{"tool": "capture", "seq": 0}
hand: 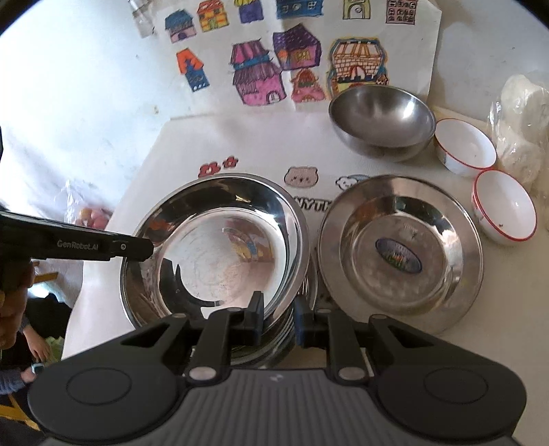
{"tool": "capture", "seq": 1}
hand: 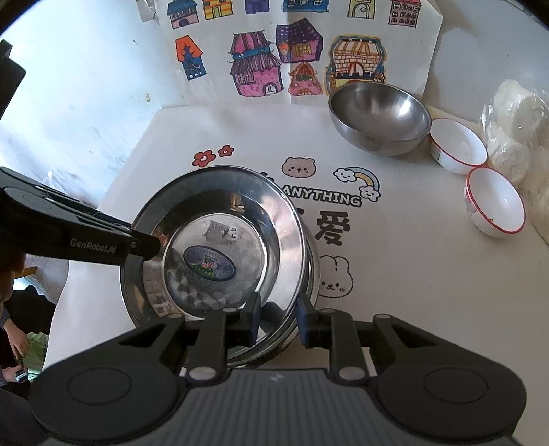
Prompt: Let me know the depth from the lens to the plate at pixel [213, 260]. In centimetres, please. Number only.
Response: 18.5

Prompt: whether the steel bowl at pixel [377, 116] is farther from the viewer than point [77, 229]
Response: yes

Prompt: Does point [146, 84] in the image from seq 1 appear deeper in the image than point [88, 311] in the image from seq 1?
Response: yes

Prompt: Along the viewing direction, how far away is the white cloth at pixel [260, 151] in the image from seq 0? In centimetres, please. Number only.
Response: 32.9

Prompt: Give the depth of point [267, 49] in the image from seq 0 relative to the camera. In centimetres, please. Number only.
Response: 27.7

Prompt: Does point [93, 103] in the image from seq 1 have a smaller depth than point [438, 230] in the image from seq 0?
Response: no

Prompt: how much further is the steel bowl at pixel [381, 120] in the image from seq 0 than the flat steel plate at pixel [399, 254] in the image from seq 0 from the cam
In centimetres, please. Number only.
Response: 5.0

